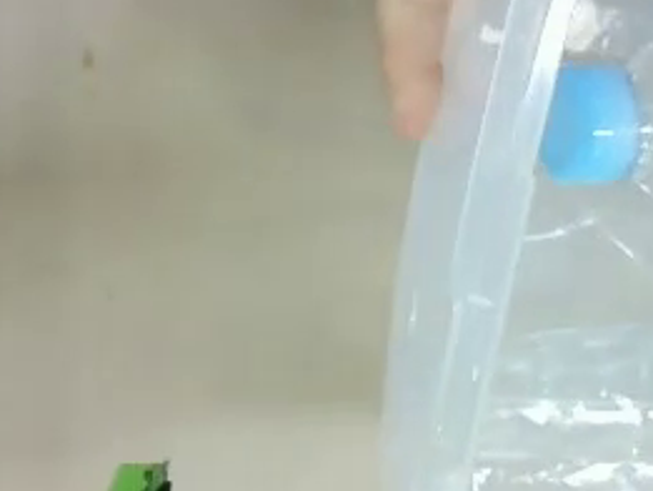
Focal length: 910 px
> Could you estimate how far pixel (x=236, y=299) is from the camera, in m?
0.381 m
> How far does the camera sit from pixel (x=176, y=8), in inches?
13.6 in
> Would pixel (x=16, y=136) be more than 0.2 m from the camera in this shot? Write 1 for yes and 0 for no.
1
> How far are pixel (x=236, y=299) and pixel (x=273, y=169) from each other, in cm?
5.7 cm
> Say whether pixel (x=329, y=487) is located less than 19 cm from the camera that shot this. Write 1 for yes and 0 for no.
0
